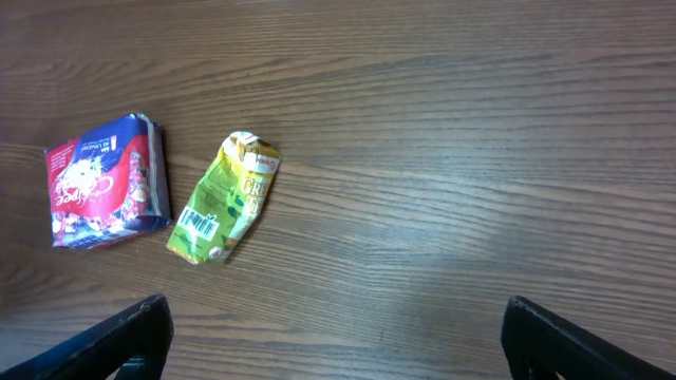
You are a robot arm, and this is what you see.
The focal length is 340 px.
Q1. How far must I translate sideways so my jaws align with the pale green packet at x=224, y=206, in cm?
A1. Left: 11 centimeters

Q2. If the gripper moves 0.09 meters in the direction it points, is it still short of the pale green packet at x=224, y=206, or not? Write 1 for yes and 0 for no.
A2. 1

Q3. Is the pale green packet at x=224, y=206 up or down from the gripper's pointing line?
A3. Down

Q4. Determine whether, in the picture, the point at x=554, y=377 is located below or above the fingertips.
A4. Below

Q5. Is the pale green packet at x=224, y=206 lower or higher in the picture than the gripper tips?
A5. Higher

